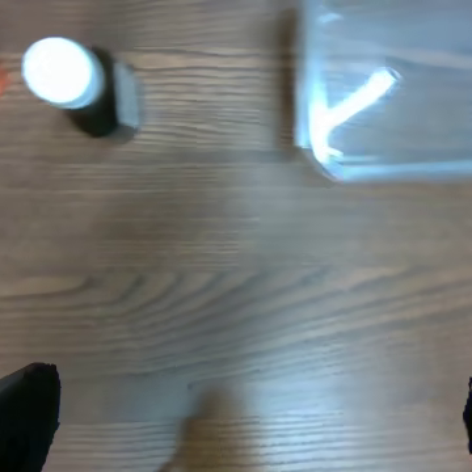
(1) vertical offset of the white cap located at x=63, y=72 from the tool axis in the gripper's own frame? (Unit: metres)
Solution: Approximately 0.054 meters up.
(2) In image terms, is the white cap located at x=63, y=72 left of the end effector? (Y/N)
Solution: Y
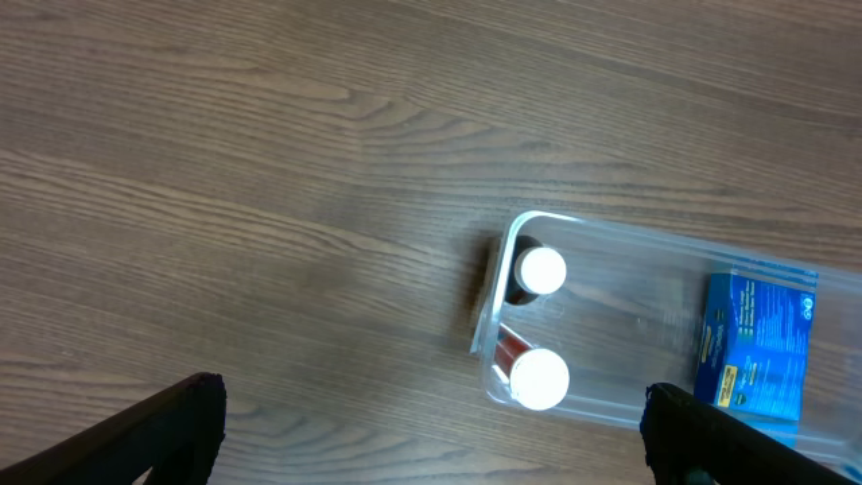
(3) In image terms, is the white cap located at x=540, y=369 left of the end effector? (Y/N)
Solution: N
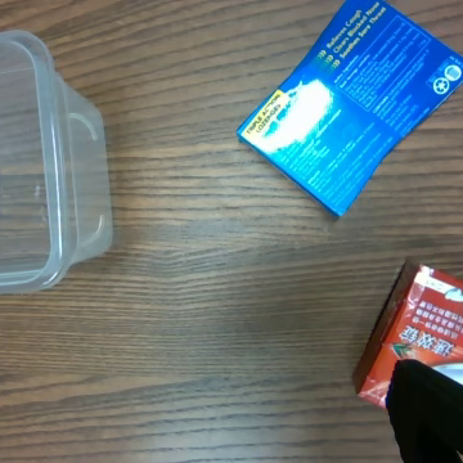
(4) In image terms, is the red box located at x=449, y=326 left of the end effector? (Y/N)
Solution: N
